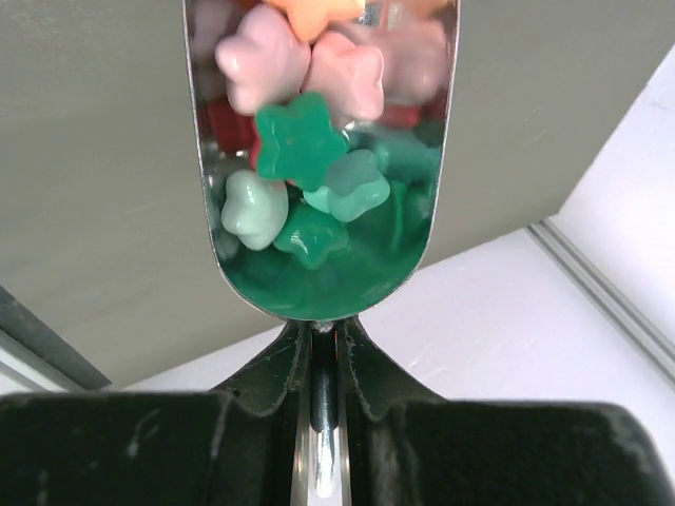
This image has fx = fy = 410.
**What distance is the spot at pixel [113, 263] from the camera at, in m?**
0.341 meters

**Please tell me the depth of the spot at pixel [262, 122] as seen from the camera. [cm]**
9.6 centimeters

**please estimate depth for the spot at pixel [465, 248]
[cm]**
63.3 centimeters

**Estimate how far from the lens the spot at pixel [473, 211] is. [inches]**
21.6 inches

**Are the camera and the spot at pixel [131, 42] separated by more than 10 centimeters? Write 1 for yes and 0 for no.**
1

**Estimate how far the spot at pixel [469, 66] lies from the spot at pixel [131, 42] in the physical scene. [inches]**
10.4 inches

